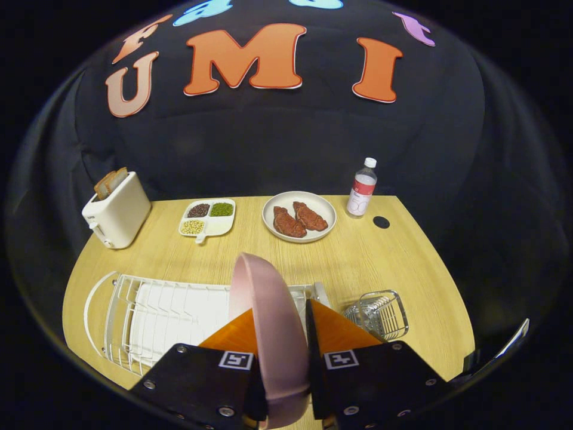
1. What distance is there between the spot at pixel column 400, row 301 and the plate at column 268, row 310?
23.7 cm
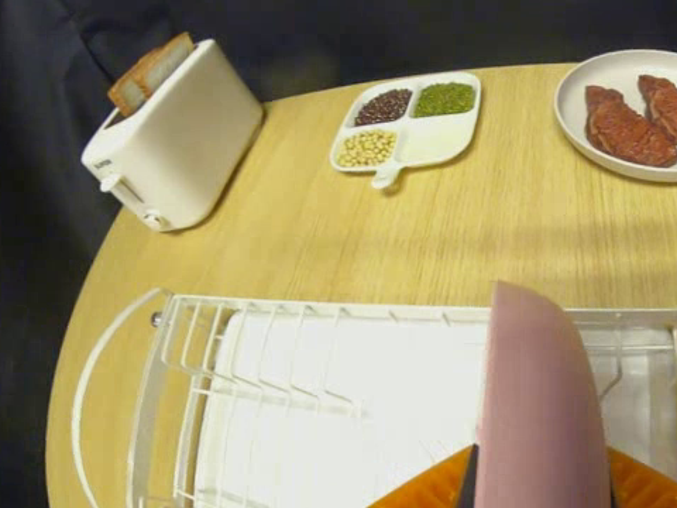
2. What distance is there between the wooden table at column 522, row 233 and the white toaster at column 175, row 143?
34.5 cm
